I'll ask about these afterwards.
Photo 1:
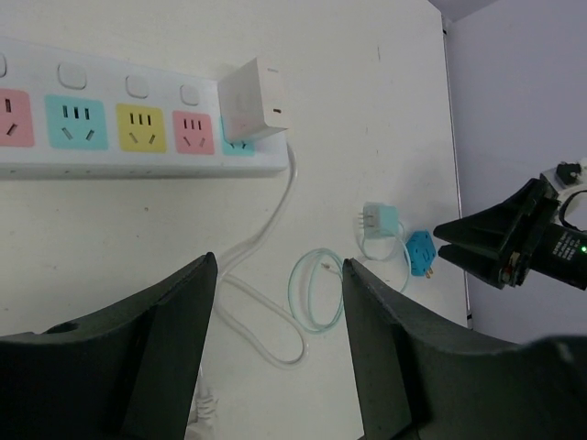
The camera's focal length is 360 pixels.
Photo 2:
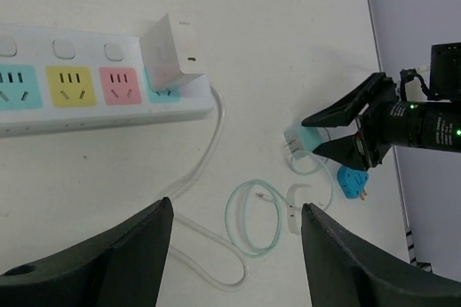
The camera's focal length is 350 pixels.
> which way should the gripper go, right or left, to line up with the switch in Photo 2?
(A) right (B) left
(B) left
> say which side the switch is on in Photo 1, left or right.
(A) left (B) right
(A) left
